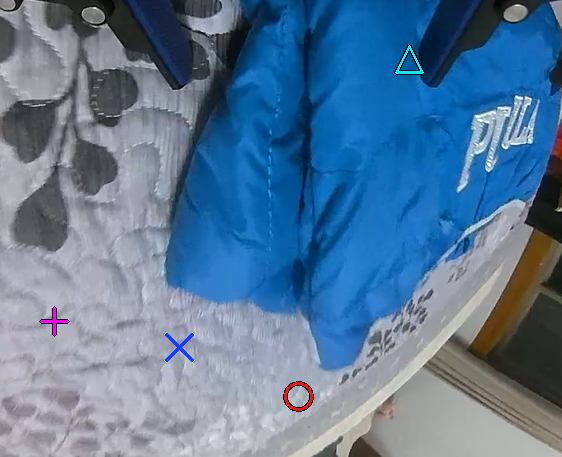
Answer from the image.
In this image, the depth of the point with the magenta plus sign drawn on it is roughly 0.13 m.
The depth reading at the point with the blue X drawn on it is 0.19 m.
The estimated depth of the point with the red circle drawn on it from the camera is 0.33 m.
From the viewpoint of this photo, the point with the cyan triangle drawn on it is 0.10 m away.
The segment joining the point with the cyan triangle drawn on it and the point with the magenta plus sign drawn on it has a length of 0.18 m.
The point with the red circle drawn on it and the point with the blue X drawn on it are 0.20 m apart.
